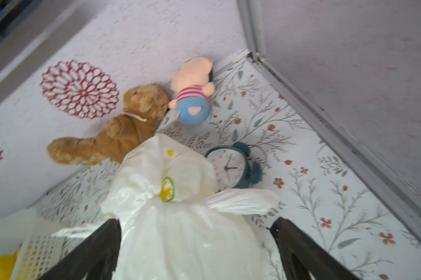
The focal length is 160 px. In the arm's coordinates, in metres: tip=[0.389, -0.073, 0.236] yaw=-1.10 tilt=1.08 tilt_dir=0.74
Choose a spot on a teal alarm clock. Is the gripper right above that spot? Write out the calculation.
Teal alarm clock: at (233, 167)
Going straight down, the gripper lands at: (248, 237)
Error right in the picture ~ -0.021 m
Error up in the picture ~ 0.103 m
Picture right, in the arm's axes = (cos(yaw), sin(yaw)) = (cos(-1.10), sin(-1.10)) = (0.454, -0.891)
Picture up, in the arm's axes = (-sin(yaw), cos(yaw)) = (0.891, 0.454)
Move = error right * picture right + error up * picture up = -0.021 * (0.454, -0.891) + 0.103 * (0.891, 0.454) = (0.082, 0.065) m
New position = tip + move = (0.389, -0.073) + (0.082, 0.065) = (0.471, -0.008) m
Distance to move = sqrt(0.082**2 + 0.065**2) = 0.105 m
Lined up (within 0.02 m)? 0.105 >= 0.02, so no
